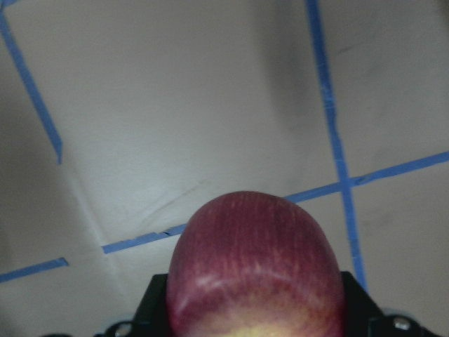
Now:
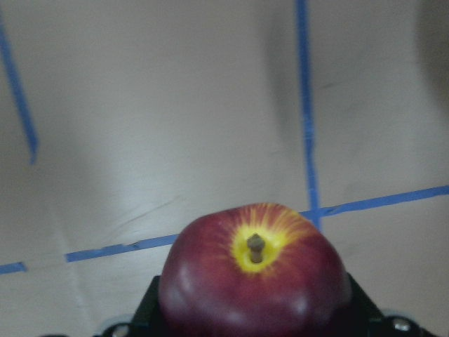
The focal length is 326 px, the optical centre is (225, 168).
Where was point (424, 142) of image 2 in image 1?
out of view
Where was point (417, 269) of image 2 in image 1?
out of view
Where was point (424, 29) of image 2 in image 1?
out of view
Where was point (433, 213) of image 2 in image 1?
out of view
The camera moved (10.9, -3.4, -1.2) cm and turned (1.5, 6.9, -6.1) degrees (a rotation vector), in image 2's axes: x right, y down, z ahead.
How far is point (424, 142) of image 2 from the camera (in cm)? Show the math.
Same point in image 1: out of view, so can't triangulate
Estimated depth ≈ 31.6 cm
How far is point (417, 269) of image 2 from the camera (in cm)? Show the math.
Same point in image 1: out of view, so can't triangulate
Estimated depth ≈ 36.9 cm
